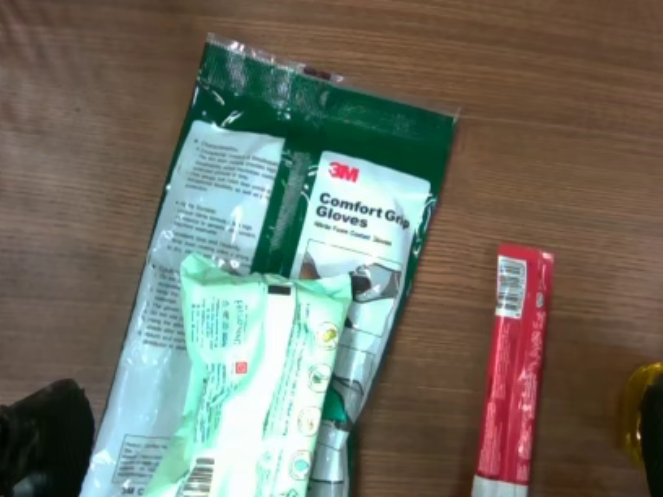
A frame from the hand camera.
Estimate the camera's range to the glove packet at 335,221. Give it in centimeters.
27.0 centimetres.
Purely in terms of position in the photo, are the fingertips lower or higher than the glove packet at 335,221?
Lower.
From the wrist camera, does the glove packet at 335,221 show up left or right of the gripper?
Left.
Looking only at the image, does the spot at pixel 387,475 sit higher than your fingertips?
No.
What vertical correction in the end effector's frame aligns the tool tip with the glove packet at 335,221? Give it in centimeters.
Down by 4.7 centimetres.
